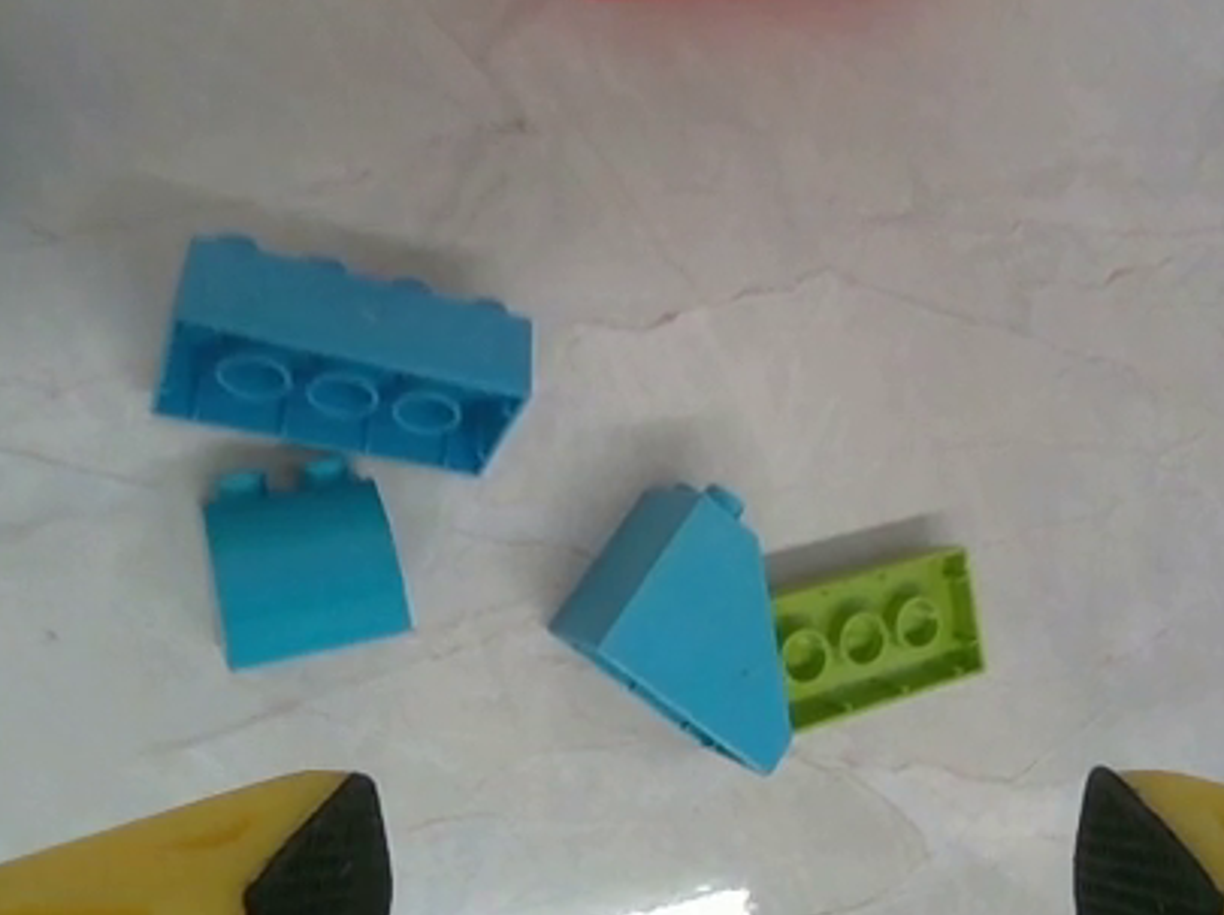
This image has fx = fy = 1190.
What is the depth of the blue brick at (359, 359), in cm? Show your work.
Physical span ≈ 6.1 cm
Endpoints: (174, 320), (526, 395)
Apparent span = √((526 - 174)² + (395 - 320)²) = 360 px
Distance = focal length × physical span / apparent span = 1190 × 6.1 / 360 = 20.2 cm
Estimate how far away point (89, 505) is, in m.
0.221
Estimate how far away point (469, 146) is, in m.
0.257
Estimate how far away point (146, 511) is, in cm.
22.5
